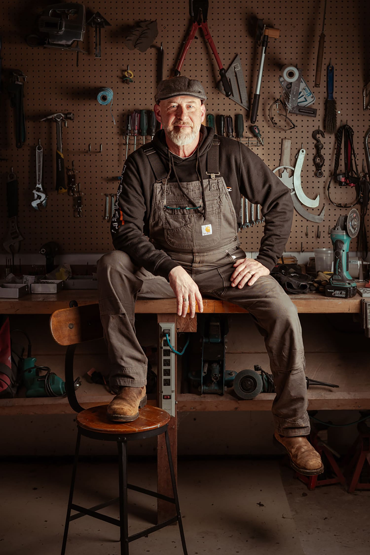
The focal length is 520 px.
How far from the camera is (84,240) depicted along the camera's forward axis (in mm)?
3004

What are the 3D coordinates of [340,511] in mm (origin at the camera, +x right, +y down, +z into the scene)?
(732, 1102, 2451)

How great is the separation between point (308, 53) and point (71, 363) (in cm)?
215

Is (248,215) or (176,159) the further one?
(248,215)

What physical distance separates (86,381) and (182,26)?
200cm

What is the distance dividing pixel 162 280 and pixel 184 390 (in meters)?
0.67

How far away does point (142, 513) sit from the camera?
246cm

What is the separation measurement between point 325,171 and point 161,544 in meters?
2.10

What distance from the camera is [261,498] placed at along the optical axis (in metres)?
2.56

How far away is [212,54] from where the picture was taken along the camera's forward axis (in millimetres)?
2887

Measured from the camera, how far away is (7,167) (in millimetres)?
2967

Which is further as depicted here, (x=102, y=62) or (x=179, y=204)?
(x=102, y=62)

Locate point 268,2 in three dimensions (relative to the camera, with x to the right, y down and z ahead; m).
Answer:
(0.46, -1.53, 2.88)

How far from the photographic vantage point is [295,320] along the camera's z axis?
6.81 feet

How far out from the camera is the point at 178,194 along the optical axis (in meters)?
2.30

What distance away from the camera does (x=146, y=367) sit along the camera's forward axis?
6.75 ft

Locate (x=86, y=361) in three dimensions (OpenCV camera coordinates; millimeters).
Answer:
(-532, 453, 2801)

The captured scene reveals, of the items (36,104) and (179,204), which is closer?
(179,204)

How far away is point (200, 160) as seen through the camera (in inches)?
92.1

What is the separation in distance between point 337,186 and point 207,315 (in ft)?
3.72

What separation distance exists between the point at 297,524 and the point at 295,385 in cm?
76
